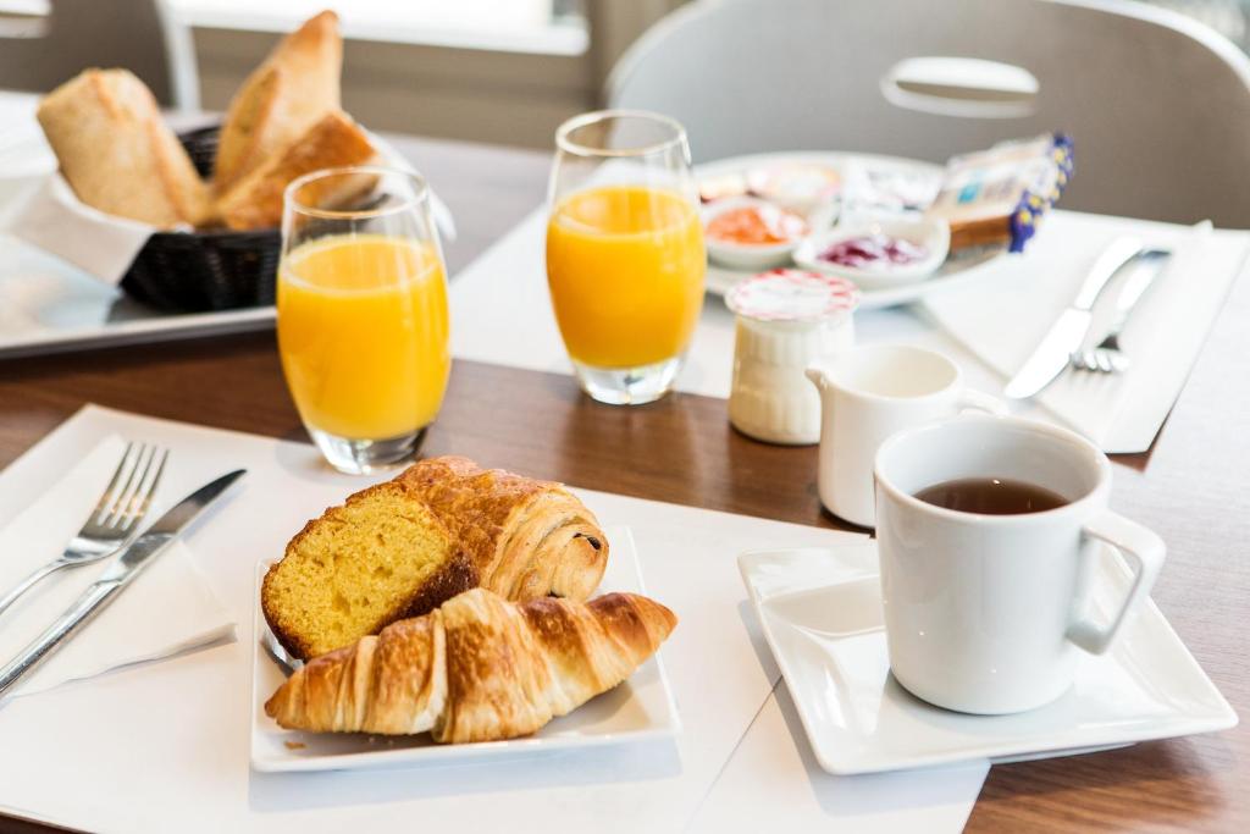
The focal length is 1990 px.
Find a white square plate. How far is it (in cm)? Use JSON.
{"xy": [922, 733], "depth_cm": 64.1}
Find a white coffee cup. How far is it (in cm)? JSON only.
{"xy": [996, 565], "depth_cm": 62.2}
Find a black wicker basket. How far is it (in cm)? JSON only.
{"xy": [205, 258], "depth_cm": 92.8}
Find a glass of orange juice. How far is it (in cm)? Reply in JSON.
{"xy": [363, 313], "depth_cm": 80.5}
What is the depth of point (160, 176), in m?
0.969
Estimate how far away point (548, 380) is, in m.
0.914
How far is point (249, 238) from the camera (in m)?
0.924
